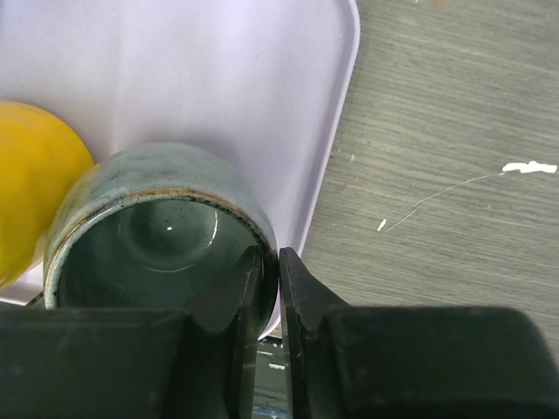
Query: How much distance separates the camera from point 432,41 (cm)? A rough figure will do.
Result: The camera is 18 cm from point 432,41.
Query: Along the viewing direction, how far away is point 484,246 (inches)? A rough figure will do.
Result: That's 8 in.
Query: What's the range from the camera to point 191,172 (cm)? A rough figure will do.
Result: The camera is 13 cm from point 191,172.
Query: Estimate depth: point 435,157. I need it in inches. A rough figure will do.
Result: I'd estimate 8 in.
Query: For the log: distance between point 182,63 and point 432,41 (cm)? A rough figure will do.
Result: Close to 13 cm.
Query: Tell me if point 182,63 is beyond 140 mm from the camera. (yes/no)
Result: Yes
